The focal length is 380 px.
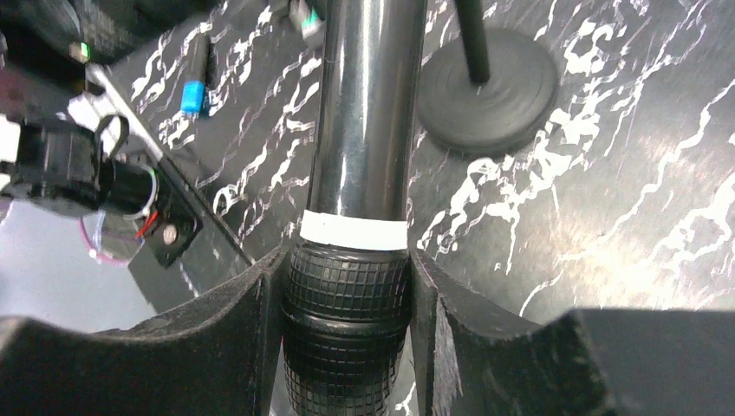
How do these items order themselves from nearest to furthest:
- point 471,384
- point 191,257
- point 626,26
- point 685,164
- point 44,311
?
1. point 471,384
2. point 685,164
3. point 626,26
4. point 191,257
5. point 44,311

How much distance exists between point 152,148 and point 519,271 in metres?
0.457

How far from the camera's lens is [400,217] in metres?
0.129

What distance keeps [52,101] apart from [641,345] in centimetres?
27.1

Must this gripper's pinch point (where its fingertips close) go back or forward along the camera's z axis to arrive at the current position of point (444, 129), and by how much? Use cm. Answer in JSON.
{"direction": "forward", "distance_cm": 16.0}

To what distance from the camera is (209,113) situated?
1.465ft

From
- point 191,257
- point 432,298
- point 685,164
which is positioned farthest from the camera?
point 191,257

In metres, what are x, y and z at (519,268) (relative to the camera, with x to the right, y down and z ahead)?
(0.111, 0.041, 0.275)

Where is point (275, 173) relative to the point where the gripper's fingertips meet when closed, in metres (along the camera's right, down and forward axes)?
(-0.088, -0.057, 0.237)

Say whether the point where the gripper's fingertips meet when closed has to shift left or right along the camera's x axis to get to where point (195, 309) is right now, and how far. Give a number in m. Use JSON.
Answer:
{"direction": "left", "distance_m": 0.031}

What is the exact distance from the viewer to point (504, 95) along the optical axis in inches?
11.54

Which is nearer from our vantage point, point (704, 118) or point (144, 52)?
point (704, 118)

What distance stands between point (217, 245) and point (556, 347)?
40.6cm

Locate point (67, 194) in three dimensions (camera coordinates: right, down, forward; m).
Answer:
(-0.282, -0.016, 0.347)

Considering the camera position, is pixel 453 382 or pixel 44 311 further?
pixel 44 311

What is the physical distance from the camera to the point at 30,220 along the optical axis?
564 millimetres

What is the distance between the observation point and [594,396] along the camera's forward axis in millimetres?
33

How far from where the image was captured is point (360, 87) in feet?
0.399

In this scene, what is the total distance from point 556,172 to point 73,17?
0.985 feet

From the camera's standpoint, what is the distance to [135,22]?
0.175m

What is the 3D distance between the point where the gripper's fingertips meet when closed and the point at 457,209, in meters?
0.174

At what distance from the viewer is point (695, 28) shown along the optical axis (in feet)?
0.855

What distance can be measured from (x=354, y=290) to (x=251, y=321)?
3.6 centimetres

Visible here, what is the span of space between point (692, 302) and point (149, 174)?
511 mm

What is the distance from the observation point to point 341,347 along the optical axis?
0.384ft

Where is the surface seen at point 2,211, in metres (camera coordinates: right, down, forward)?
(-0.592, -0.001, 0.602)

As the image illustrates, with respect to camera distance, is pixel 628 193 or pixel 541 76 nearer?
pixel 628 193
